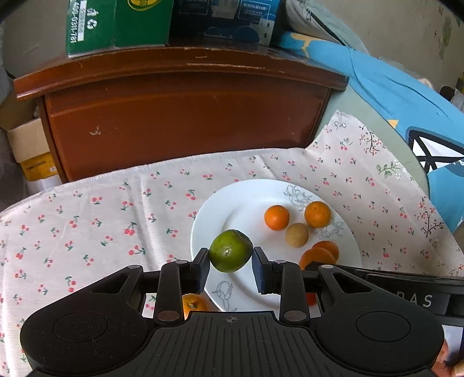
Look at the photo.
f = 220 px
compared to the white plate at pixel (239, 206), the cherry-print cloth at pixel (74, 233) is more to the left in this shot.
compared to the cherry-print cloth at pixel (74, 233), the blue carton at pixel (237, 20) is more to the right in this shot.
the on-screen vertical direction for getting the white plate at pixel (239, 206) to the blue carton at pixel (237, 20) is up
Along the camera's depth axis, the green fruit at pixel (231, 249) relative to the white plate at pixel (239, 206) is closer.
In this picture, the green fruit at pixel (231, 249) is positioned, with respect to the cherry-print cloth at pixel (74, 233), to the right.
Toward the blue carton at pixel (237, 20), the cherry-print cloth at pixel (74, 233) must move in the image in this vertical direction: up.
